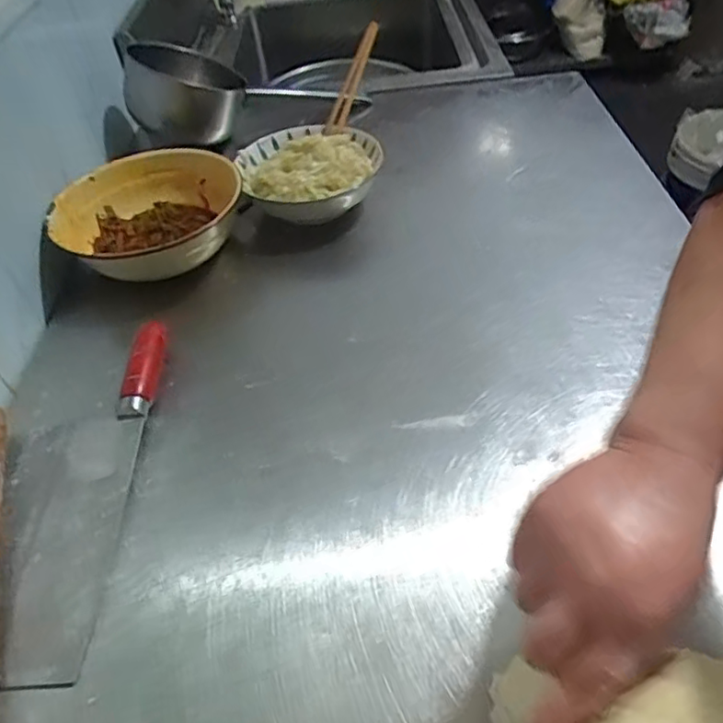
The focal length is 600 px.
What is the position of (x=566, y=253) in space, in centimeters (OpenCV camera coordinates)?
(22.7, -12.0, 66.5)

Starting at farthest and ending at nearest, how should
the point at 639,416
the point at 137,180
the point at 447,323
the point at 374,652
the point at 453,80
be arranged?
the point at 453,80, the point at 137,180, the point at 447,323, the point at 374,652, the point at 639,416

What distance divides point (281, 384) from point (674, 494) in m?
0.359

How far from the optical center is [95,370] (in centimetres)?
57.8

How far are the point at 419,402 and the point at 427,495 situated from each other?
9.3 centimetres

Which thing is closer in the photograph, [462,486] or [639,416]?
[639,416]

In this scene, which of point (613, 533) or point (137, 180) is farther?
point (137, 180)

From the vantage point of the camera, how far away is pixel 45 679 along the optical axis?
38.9 centimetres

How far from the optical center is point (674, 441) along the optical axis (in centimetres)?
26.6

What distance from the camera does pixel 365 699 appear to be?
367 millimetres

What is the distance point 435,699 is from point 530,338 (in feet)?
1.048

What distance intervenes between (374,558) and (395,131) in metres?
0.648

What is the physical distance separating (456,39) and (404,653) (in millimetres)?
1006

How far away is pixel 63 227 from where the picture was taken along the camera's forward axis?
0.658 metres

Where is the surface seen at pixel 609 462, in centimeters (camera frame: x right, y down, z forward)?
(11.2, 4.5, 27.0)

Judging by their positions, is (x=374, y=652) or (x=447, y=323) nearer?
(x=374, y=652)

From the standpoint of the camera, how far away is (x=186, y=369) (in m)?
0.578

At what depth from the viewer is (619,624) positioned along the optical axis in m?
0.233

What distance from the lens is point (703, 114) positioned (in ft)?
5.312

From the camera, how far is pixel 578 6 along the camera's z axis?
2463mm

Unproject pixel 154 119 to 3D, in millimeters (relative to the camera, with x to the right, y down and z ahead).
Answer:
(-285, -333, 823)

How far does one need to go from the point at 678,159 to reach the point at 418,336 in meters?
1.395

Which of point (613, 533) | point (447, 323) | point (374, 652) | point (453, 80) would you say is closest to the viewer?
point (613, 533)
